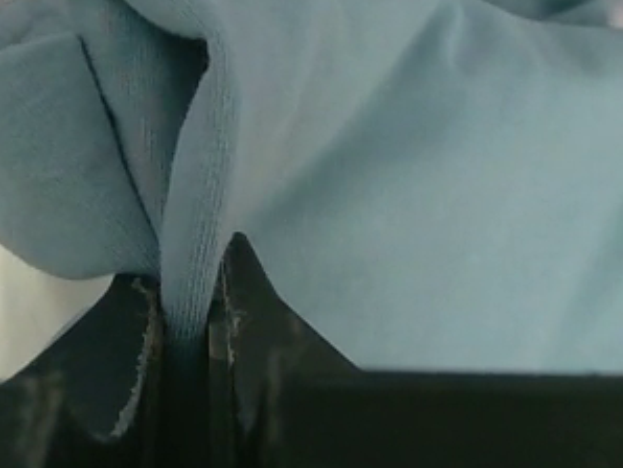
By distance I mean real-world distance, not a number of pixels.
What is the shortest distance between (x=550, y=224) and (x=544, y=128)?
0.032m

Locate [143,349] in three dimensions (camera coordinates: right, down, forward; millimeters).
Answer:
(-19, 13, 90)

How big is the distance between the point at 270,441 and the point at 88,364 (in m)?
0.051

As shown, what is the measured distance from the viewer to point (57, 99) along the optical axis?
4.91 inches

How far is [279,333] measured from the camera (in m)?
0.098

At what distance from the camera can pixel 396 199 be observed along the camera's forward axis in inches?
9.31

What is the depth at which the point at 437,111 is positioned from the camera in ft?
0.808

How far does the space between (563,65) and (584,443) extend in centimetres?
26.2

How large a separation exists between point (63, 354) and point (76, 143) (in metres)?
0.046

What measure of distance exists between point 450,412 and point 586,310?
0.895 feet

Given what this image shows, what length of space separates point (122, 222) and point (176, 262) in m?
0.018

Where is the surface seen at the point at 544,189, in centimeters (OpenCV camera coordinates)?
(7.4, -1.5, 27.4)

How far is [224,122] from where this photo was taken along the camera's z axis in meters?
0.116

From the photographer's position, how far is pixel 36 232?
12.3cm

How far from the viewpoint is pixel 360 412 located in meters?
0.035

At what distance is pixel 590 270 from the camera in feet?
0.959

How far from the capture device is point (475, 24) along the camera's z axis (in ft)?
0.873

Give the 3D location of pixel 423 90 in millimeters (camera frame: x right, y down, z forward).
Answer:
(33, -43, 245)
